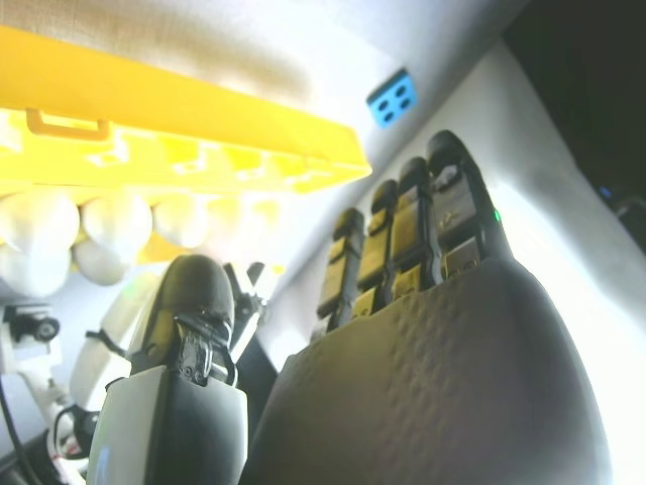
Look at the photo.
Q: Could you estimate how far point column 338, row 95 is from the camera?
A) 26.6 centimeters B) 110.7 centimeters C) 13.1 centimeters D) 54.3 centimeters
A: A)
Q: From this vantage point, how far off is point column 519, row 143?
A) 30.6 centimeters B) 53.0 centimeters
A: A)
Q: Okay, how far behind point column 447, row 310 does point column 252, row 238 sit?
A) 48.1 centimeters B) 32.0 centimeters C) 21.3 centimeters D) 14.2 centimeters
A: C)
